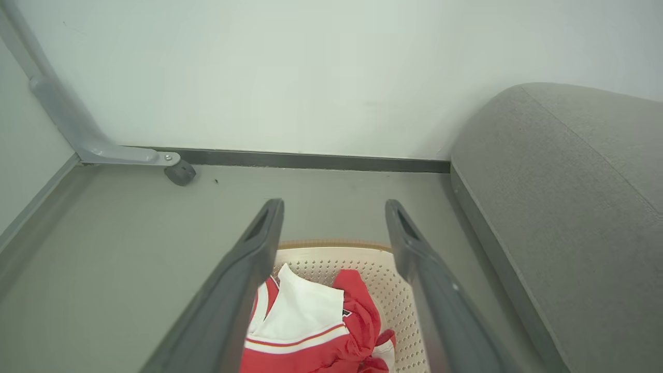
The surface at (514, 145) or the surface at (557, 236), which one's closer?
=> The surface at (557, 236)
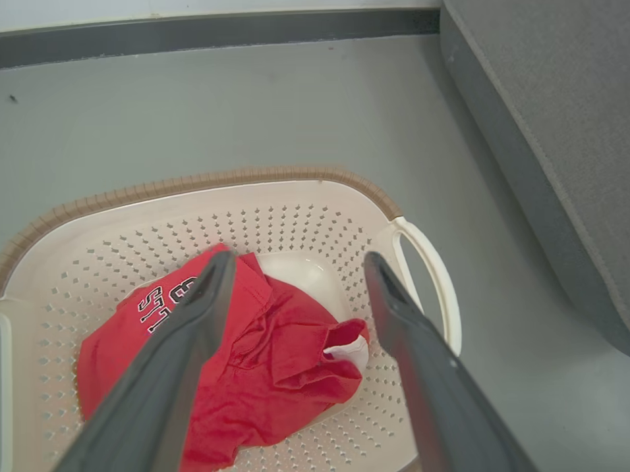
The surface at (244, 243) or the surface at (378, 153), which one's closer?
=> The surface at (244, 243)
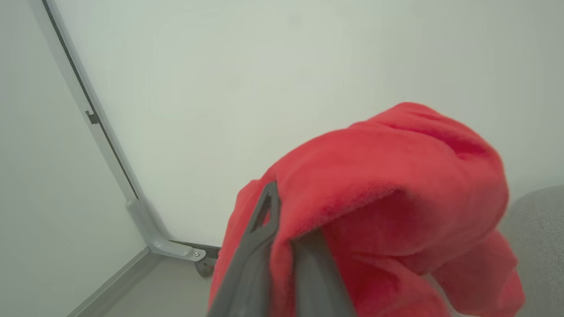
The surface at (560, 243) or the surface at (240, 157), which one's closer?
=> The surface at (560, 243)
